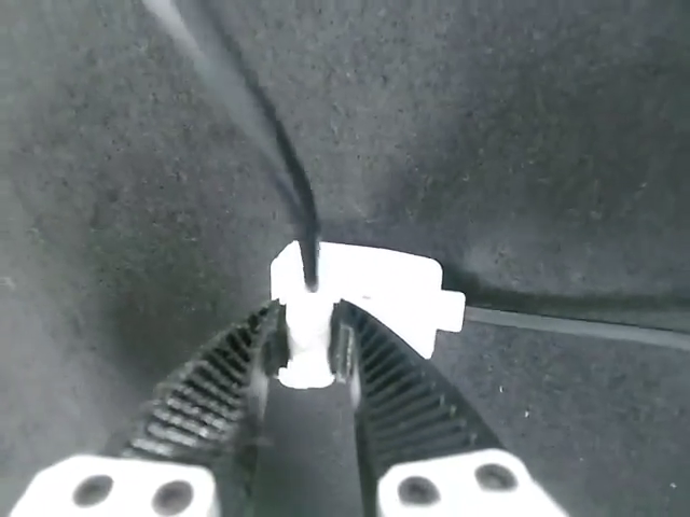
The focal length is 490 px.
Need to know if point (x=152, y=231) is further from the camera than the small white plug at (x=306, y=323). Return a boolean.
True
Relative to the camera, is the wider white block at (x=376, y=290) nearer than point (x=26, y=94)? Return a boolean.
True
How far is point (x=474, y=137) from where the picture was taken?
13.5 cm
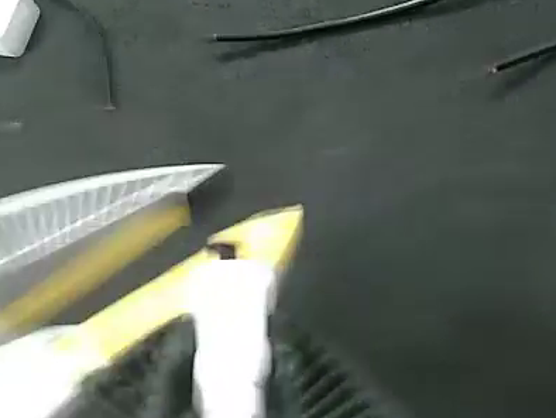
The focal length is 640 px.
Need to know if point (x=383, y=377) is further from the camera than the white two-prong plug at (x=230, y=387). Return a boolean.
True
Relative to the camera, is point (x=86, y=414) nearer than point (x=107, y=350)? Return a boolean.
True
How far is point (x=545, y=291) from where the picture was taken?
23.6 cm
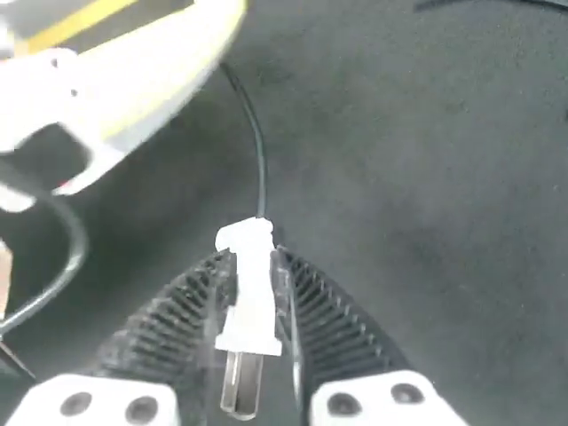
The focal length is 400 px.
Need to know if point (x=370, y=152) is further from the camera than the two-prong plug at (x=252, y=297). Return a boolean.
True
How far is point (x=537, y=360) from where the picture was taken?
28.3 cm
